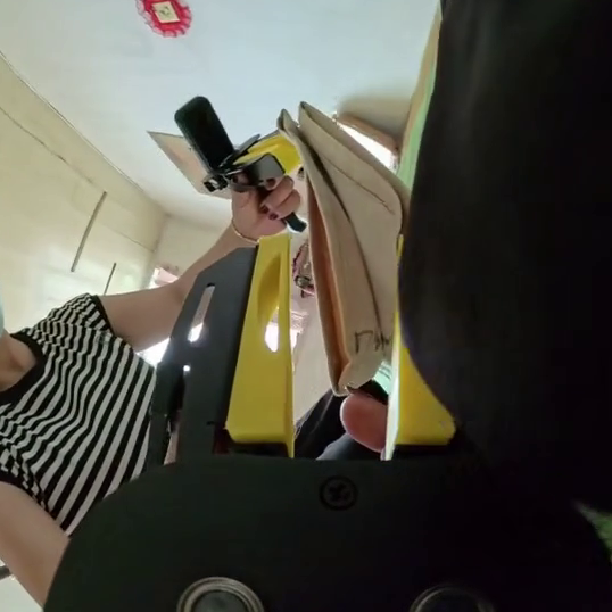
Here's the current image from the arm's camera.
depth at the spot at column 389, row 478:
5.2 cm
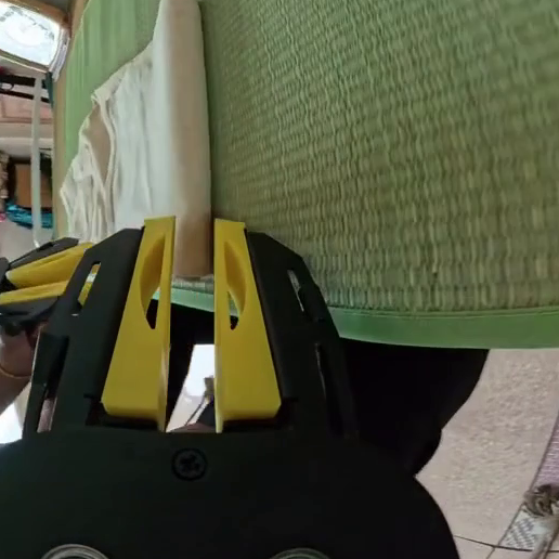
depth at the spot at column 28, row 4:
52.6 cm
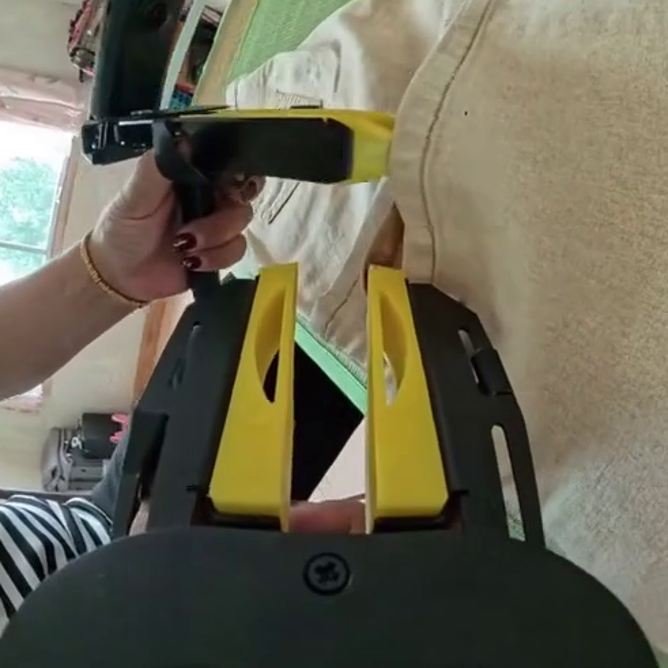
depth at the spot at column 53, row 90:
215.6 cm
